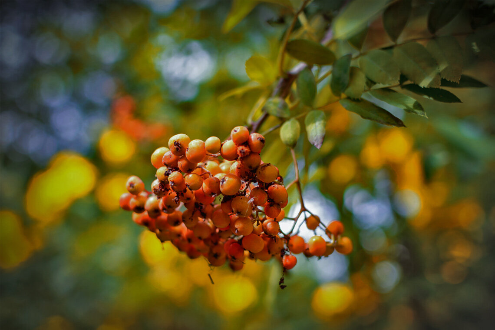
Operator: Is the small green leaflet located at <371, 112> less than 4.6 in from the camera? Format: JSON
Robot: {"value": false}
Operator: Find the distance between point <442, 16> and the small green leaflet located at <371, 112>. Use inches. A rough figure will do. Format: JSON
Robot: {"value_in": 3}
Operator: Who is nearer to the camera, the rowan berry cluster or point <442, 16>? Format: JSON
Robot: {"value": "rowan berry cluster"}
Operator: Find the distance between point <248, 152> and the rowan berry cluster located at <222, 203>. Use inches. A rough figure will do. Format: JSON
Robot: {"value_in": 1}
